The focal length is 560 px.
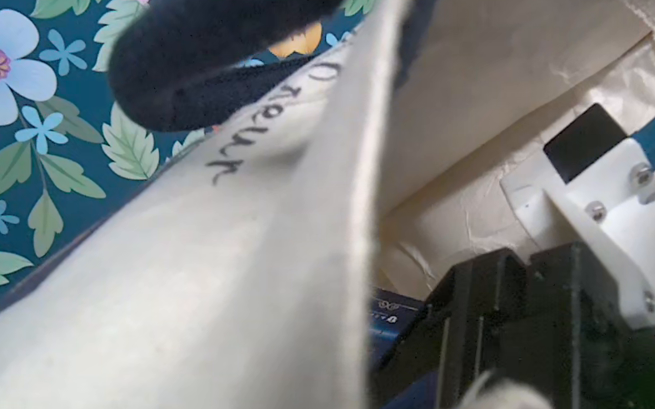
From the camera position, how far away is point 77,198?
58.4cm

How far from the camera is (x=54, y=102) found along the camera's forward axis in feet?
1.839

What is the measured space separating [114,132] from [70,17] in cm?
9.1

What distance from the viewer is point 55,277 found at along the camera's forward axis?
96 millimetres

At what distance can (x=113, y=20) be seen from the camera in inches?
21.90

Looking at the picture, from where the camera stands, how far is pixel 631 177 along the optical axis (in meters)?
0.185

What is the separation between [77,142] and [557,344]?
53.6cm

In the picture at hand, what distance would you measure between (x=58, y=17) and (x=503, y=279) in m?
0.512

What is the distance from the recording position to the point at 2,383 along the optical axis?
8.1 centimetres

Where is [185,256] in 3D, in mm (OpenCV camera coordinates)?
(-20, 8, 88)

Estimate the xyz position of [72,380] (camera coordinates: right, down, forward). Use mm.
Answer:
(-31, 22, 78)

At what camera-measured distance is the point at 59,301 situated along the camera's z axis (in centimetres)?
9.0

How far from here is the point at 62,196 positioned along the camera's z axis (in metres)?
0.581
